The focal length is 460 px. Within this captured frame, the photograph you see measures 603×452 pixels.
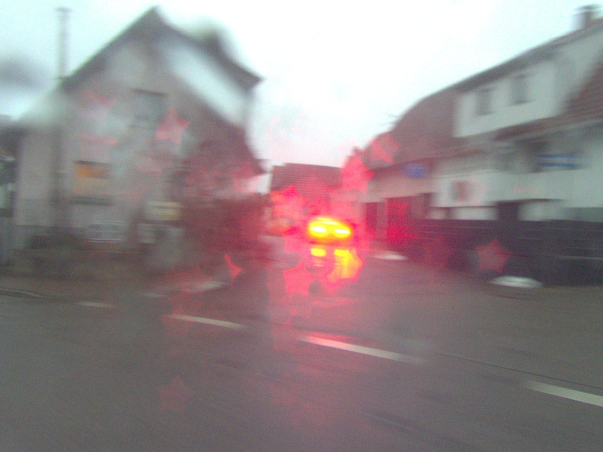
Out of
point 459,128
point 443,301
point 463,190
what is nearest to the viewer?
point 443,301

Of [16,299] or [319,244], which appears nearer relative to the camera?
[16,299]

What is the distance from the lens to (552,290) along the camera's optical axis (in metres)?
9.82

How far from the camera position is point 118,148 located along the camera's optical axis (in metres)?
16.7

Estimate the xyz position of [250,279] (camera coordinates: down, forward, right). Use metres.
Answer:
(1.33, 11.91, -1.29)

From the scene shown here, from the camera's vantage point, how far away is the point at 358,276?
1179cm

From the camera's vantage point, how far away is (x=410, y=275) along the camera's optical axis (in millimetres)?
12088

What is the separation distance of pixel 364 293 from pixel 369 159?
785 inches

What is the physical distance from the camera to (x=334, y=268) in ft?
44.6

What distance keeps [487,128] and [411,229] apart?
18.2ft

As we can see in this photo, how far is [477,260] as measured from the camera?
11.9m

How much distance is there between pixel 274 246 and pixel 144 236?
4077 millimetres

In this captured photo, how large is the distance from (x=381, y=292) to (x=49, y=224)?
1195cm

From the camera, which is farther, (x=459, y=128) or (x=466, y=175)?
(x=459, y=128)

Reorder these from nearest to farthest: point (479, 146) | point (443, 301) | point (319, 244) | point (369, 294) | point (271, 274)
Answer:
point (443, 301), point (369, 294), point (271, 274), point (479, 146), point (319, 244)

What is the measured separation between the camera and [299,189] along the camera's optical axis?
45.7 m

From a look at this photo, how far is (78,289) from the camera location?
457 inches

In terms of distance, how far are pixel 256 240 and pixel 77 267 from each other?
4966mm

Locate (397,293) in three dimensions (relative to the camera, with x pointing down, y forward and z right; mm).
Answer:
(1391, 9641, 2042)

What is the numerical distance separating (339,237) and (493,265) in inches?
479

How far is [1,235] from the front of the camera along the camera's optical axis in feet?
50.9

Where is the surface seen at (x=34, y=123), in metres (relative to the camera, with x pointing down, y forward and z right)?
(-3.28, 15.75, -8.76)

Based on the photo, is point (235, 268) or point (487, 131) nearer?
point (235, 268)
